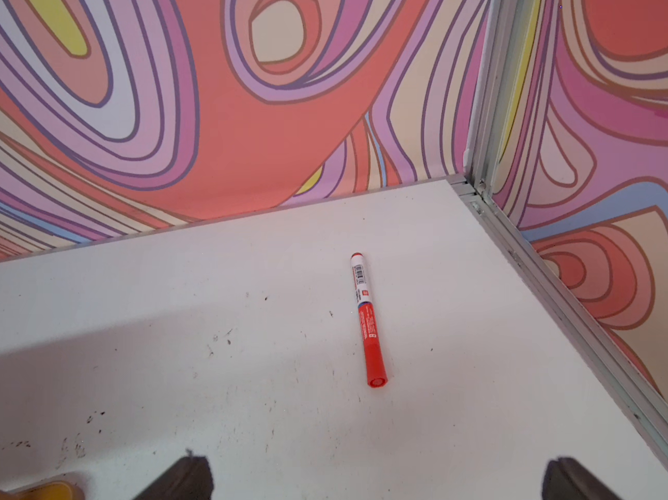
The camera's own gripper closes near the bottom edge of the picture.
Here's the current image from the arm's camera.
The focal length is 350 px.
Query: Could you estimate how far the marker near (369, 326) is from the camera in centimeters?
Result: 31.8
Query: Which way must you shift to be aligned with the marker near (369, 326): left or right?
Result: left
